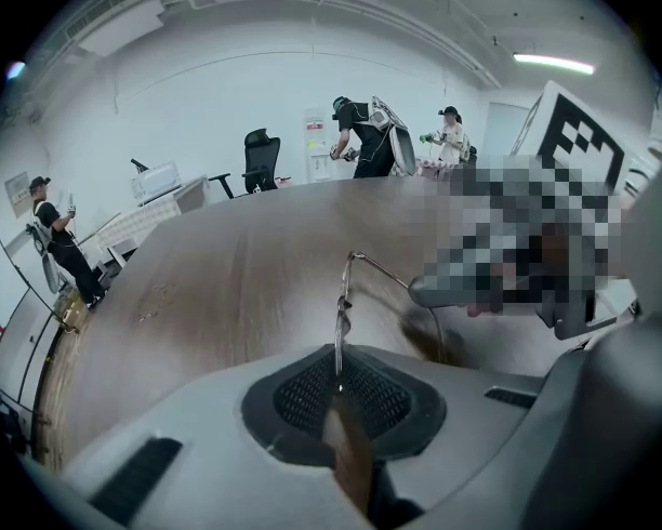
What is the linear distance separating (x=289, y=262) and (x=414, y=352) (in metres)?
0.205

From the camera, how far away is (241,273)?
0.234 m

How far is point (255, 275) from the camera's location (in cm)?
23.0

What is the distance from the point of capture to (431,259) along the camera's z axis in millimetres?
242

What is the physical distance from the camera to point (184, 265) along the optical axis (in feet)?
0.831

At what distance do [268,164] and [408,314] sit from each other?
5.763 ft

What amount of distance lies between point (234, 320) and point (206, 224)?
34.7 centimetres

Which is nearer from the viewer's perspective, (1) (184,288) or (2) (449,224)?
(1) (184,288)

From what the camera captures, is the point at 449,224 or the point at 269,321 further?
the point at 449,224

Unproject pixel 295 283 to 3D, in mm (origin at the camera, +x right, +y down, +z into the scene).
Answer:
(-47, 25, 216)

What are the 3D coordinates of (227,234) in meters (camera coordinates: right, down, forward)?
(-0.229, -0.068, 0.325)

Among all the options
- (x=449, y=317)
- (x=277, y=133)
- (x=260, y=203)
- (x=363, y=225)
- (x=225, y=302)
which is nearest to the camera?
(x=449, y=317)

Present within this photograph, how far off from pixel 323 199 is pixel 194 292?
1.227ft

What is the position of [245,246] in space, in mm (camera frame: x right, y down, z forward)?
(-162, -35, 286)

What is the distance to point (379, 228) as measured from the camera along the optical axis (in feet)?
1.029

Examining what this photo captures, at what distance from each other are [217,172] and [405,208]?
2335 mm

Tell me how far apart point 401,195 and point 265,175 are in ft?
4.845

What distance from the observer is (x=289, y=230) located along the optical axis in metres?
0.317

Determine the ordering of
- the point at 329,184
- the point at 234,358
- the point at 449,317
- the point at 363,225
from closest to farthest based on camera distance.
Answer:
the point at 234,358, the point at 449,317, the point at 363,225, the point at 329,184

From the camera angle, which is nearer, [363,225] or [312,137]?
[363,225]

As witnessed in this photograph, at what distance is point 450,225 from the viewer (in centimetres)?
32.6

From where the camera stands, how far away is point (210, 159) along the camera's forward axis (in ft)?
5.089

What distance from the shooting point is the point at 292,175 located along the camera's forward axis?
2.058m
